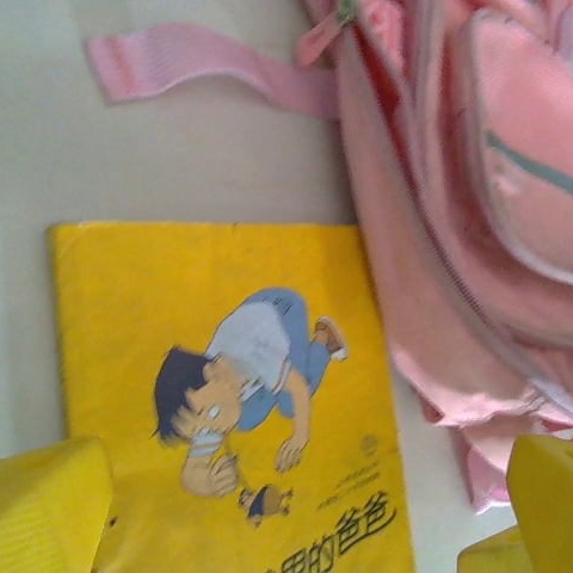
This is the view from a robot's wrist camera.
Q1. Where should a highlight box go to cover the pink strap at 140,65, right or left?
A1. Left

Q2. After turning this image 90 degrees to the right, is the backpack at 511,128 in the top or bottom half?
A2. Bottom

